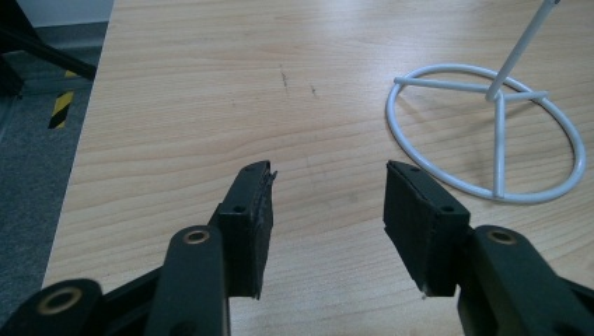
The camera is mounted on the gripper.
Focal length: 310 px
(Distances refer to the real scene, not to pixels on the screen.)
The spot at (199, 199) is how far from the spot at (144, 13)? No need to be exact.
~9 inches
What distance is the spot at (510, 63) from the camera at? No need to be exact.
~7 inches
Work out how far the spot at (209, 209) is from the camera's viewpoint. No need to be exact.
~7 inches
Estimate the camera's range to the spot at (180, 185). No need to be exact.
~7 inches
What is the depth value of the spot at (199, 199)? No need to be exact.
~7 inches
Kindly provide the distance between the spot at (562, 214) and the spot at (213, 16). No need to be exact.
~13 inches
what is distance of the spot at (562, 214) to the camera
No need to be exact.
~7 inches
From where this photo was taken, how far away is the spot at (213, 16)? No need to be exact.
~12 inches
